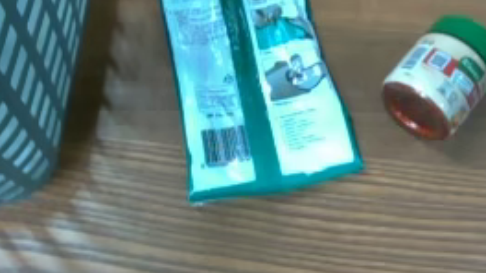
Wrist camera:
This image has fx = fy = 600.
<question>Would you mind estimating how wide the jar is (millimeters)?</question>
<answer>64 millimetres</answer>
<question>How far off is the jar from whoever took this picture (millimeters)?</question>
<answer>443 millimetres</answer>
<question>Estimate the camera's range to the barcode at (223, 142). [millimeters]</question>
<answer>472 millimetres</answer>
<question>In the real world, how long is the jar (millimeters)?</question>
<answer>100 millimetres</answer>
<question>how far between the jar at (437, 85) and the barcode at (223, 142)
[millimeters]</question>
<answer>169 millimetres</answer>
